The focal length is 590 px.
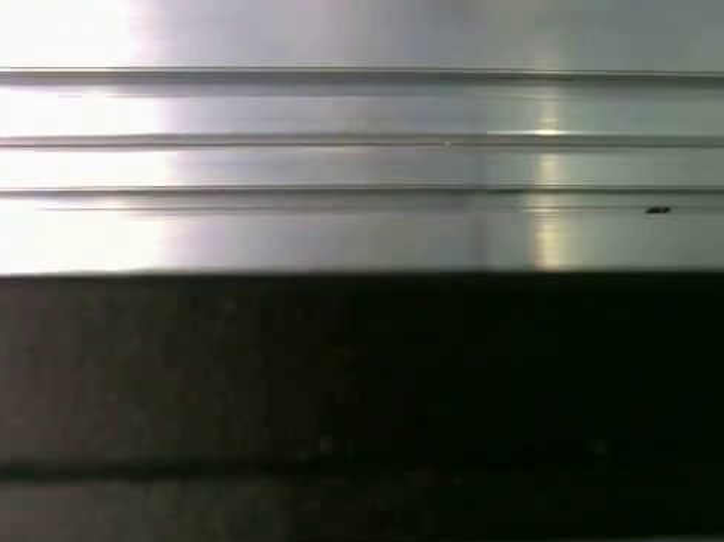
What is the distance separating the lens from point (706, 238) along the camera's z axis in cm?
20.6

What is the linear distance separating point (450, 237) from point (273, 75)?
3.20 inches

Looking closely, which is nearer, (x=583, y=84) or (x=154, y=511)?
(x=154, y=511)

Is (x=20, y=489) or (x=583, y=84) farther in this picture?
(x=583, y=84)

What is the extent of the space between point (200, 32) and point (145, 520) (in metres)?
0.162

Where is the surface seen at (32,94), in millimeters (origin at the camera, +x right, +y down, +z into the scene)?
(-111, -59, 201)

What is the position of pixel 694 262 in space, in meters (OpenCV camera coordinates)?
(0.116, -0.003, 0.205)

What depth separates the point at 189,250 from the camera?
0.663 feet

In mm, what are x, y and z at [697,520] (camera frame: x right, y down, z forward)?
(115, 85, 195)

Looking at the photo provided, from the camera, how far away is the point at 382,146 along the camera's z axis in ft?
0.682

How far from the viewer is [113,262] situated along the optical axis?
20.0 centimetres

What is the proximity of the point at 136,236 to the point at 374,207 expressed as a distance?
3.22 inches

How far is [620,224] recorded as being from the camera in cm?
20.5

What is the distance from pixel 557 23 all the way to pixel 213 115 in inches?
4.83

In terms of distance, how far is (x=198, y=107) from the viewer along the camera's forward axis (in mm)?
204

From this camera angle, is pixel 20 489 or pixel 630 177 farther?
pixel 630 177

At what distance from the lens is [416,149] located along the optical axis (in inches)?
8.17

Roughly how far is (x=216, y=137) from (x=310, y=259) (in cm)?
5.3

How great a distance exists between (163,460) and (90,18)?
0.490 ft

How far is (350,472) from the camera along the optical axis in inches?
7.68

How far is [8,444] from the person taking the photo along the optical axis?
191 millimetres
